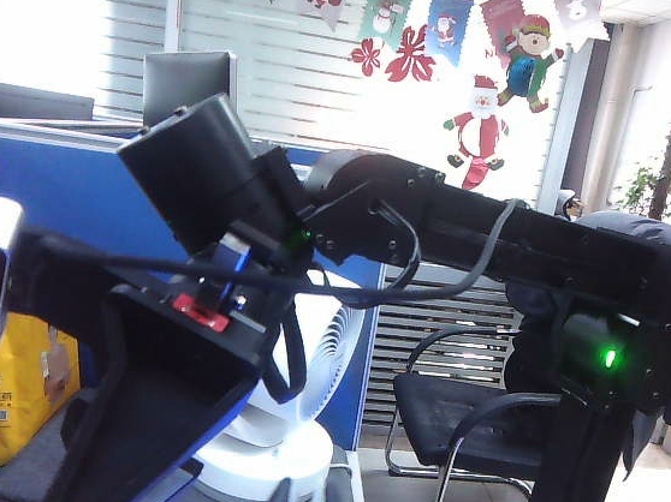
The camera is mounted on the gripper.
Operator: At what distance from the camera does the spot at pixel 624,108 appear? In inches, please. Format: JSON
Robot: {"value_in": 129.7}
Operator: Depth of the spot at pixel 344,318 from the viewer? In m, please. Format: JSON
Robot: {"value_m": 0.654}
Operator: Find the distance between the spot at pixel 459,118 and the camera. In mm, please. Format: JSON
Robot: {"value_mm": 1968}
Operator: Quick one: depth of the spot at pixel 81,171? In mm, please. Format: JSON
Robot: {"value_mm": 778}
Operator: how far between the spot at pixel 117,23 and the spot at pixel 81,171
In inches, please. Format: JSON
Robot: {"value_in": 53.0}
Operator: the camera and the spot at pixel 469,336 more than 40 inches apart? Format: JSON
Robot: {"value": true}
